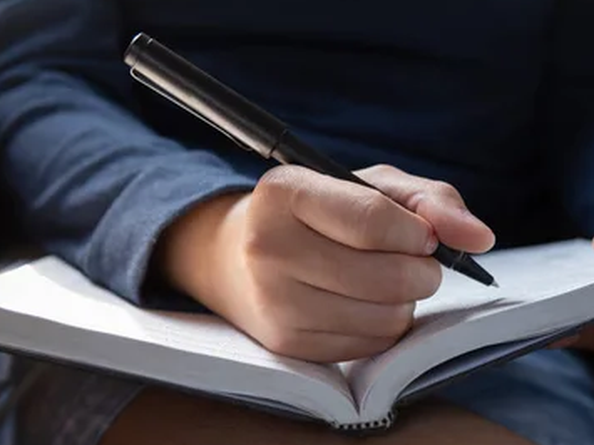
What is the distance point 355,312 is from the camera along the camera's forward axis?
1.72 ft

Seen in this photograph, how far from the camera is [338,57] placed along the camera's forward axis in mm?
797

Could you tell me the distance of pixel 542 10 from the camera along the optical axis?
0.81 metres

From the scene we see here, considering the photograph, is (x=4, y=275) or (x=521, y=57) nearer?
(x=4, y=275)

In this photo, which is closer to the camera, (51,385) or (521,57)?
(51,385)

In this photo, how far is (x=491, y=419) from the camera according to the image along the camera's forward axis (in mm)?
603

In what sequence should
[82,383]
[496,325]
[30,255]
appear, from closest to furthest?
[496,325] < [82,383] < [30,255]

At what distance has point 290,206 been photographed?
0.52m

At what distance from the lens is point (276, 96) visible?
80 cm

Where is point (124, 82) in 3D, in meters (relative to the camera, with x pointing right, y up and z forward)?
(-0.12, 0.09, 0.77)

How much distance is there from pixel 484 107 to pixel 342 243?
0.32 m

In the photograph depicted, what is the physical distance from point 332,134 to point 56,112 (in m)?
0.19

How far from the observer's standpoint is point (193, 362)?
1.67 feet

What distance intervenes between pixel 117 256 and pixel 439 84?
30 centimetres

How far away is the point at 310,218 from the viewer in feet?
1.70

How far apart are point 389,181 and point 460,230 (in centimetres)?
6

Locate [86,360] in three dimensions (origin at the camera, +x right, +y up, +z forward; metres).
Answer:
(-0.09, -0.06, 0.51)

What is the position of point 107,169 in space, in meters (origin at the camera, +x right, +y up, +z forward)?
(-0.11, 0.03, 0.65)

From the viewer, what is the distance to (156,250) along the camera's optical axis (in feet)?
1.99

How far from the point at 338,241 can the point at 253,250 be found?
0.04 metres

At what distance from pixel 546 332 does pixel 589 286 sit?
29mm

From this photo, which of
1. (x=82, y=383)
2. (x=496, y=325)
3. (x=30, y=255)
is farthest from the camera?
(x=30, y=255)
